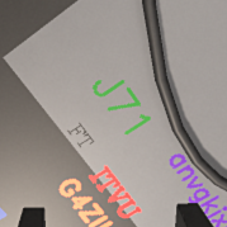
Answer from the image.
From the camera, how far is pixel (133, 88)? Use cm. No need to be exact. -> approximately 19 centimetres
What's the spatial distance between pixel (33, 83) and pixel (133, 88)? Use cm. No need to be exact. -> approximately 4 centimetres
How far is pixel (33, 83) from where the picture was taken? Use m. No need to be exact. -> approximately 0.18 metres
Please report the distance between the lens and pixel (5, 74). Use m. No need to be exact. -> approximately 0.18 metres
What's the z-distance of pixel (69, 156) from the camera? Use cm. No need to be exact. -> approximately 20 centimetres
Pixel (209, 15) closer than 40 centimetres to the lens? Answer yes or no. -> yes
